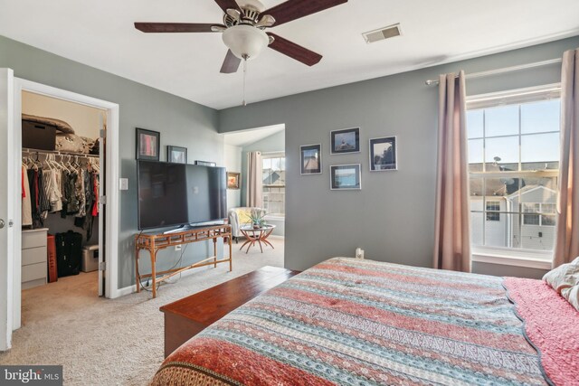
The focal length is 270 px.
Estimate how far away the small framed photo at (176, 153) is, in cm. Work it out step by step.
Edges: (166, 154), (187, 154)
Physical span ≈ 28.8 cm
Apparent span = 187 - 166 = 21 px
Distance from the camera = focal length × physical span / apparent span = 270 × 28.8 / 21 = 370.3 cm
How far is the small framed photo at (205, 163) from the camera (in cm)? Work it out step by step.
Edges: (194, 162), (216, 164)
Physical span ≈ 34.4 cm
Apparent span = √((216 - 194)² + (164 - 162)²) = 22 px
Distance from the camera = focal length × physical span / apparent span = 270 × 34.4 / 22 = 422.2 cm
